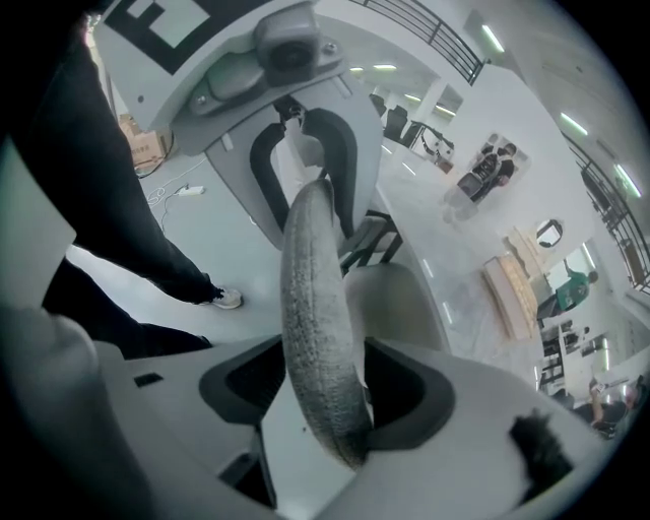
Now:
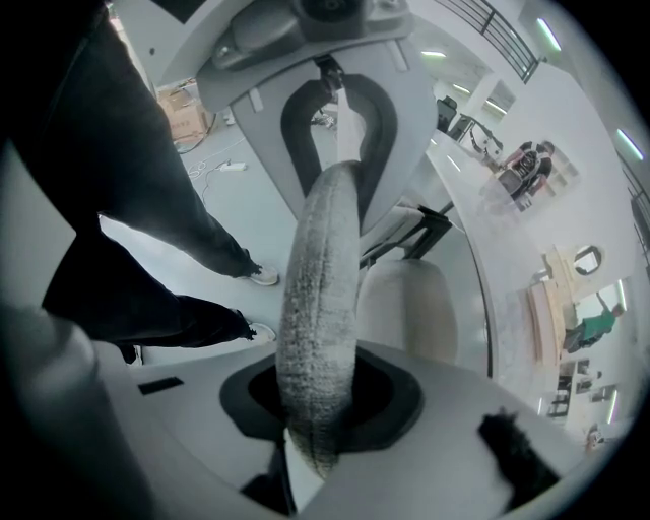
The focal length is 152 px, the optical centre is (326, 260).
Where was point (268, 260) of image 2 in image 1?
[229, 283]
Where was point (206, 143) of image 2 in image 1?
[165, 168]
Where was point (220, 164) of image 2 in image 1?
[179, 188]
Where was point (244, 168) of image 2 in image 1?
[202, 191]
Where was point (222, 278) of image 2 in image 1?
[185, 305]
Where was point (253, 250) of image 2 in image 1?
[213, 274]
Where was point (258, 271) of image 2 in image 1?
[220, 295]
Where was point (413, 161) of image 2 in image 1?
moved
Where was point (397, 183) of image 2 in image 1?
moved
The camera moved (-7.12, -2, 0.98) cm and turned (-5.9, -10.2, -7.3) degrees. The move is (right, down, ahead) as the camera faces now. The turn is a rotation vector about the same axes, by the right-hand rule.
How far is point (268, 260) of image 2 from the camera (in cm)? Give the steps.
Same point in image 1: (229, 283)
Lens distortion: too large to triangulate
Depth ≈ 89.5 cm
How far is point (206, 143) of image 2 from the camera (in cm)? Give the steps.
Same point in image 1: (165, 168)
Lens distortion: too large to triangulate
Depth ≈ 128.1 cm
